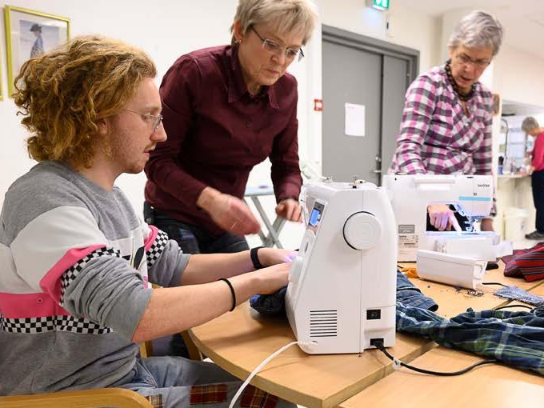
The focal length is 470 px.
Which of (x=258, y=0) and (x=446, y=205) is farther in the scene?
(x=446, y=205)

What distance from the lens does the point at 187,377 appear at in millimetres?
1179

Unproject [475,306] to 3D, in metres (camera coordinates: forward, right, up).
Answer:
(1.15, 0.51, -0.26)

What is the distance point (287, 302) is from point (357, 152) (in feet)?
12.6

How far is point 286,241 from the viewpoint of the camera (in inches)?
163

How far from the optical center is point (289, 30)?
136 cm

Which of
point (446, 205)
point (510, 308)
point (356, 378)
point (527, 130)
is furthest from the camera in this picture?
point (527, 130)

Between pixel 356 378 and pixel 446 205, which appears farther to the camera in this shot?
pixel 446 205

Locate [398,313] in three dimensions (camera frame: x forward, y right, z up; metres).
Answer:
(1.02, 0.28, -0.24)

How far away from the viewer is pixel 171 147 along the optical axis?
1451mm

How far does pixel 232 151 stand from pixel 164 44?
1943 millimetres

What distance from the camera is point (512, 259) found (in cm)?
144

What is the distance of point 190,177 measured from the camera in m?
1.39

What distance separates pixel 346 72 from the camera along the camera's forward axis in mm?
4469

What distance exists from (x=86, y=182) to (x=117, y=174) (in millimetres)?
86

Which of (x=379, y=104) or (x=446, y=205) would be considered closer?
(x=446, y=205)

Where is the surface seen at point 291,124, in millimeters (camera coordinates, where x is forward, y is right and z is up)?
(1703, 72, 288)

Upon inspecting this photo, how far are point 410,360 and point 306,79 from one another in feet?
11.0

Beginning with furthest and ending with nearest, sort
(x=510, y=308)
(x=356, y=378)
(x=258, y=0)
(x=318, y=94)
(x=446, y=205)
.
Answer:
(x=318, y=94), (x=446, y=205), (x=258, y=0), (x=510, y=308), (x=356, y=378)

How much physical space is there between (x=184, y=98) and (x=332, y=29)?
3037 millimetres

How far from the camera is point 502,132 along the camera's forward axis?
6939 millimetres

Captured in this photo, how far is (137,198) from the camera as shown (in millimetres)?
3115

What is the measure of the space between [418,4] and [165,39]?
2976 millimetres
